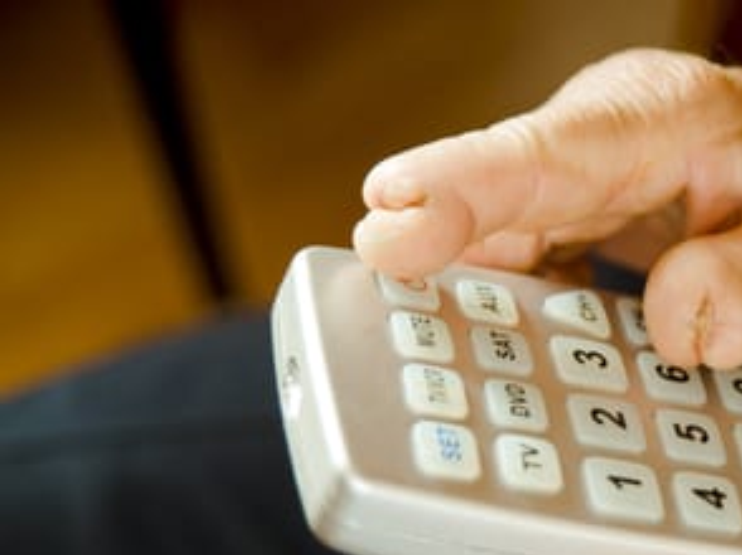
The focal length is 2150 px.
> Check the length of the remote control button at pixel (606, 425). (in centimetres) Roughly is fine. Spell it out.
two centimetres
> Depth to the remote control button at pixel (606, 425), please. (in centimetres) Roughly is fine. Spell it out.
forty-nine centimetres
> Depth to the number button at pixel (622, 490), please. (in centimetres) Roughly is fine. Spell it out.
forty-eight centimetres
